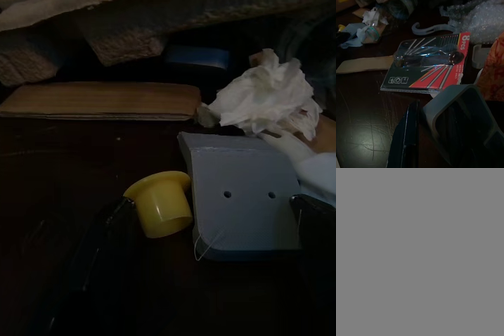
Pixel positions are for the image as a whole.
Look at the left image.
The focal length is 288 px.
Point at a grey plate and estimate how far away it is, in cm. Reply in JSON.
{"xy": [240, 196], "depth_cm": 11.5}
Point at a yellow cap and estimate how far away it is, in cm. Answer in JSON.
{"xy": [160, 203], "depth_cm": 11.0}
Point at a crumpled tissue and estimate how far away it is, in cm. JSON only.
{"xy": [266, 98], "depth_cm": 16.1}
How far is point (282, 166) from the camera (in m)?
0.129
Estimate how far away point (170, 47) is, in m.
0.211
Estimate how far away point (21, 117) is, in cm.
19.0
